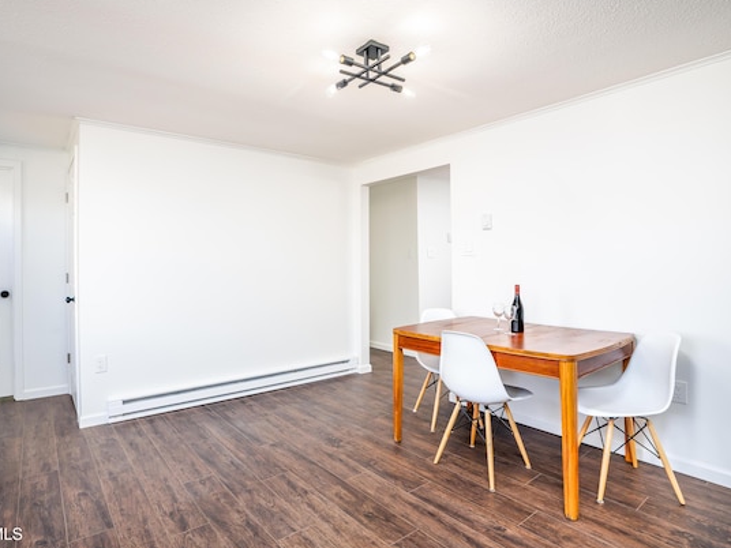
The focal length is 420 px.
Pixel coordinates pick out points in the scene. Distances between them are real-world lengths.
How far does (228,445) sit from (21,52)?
251 centimetres

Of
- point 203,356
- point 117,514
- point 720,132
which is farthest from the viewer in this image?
point 203,356

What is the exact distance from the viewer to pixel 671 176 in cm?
251

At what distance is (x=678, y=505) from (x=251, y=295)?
326cm

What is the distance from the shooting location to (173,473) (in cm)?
236

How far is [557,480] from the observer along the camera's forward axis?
236 centimetres

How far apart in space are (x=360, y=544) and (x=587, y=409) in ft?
4.28

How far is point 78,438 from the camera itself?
282 cm

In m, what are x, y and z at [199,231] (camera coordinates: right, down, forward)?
(-1.45, -0.37, 3.58)

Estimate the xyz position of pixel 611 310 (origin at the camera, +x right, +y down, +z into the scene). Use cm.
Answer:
(153, 22, 274)

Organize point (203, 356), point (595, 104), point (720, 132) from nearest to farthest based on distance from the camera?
point (720, 132) → point (595, 104) → point (203, 356)

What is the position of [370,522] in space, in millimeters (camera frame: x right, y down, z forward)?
(17, 1142, 1952)

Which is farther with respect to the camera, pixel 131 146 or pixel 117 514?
pixel 131 146

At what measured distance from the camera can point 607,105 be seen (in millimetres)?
2733

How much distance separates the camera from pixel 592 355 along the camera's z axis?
2117 mm

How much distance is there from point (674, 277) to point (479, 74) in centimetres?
160

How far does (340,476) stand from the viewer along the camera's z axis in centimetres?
236

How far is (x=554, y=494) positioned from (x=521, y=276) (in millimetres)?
1461

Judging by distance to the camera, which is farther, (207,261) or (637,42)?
(207,261)

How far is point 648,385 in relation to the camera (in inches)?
93.1

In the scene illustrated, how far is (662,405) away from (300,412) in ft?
7.76

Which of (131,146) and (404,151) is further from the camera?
(404,151)

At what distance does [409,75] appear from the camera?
8.04 ft
